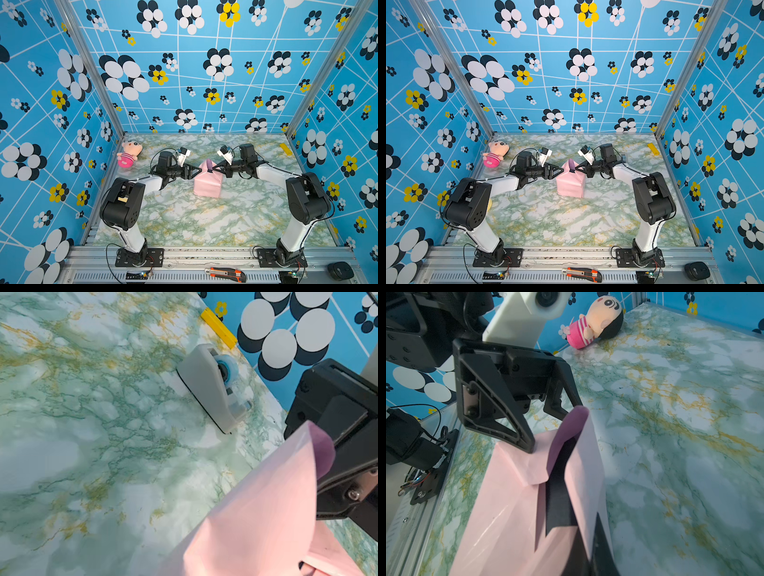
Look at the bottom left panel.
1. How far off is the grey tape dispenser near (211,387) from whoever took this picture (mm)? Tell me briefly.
In camera coordinates, the grey tape dispenser near (211,387) has a depth of 414 millimeters.
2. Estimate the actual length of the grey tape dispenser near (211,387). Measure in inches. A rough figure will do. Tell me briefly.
At full length, the grey tape dispenser near (211,387) measures close to 5 inches.
